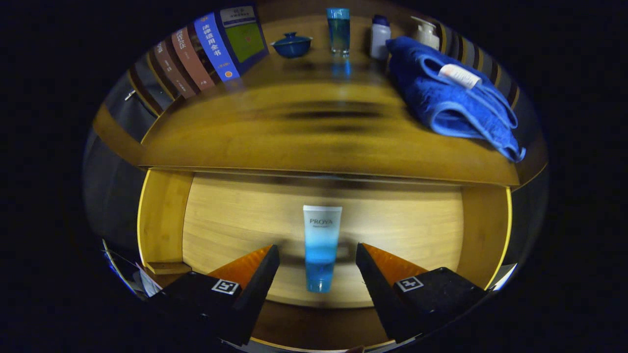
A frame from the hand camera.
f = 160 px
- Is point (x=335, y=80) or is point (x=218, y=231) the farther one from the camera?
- Point (x=218, y=231).
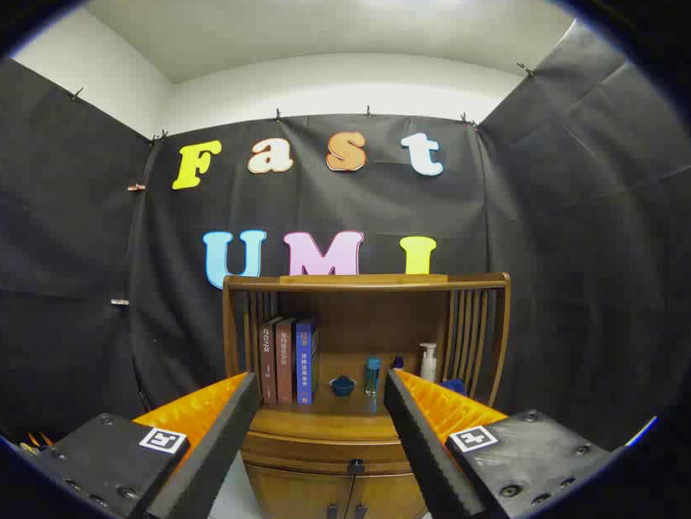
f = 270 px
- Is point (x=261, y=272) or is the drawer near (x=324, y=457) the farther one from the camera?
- Point (x=261, y=272).
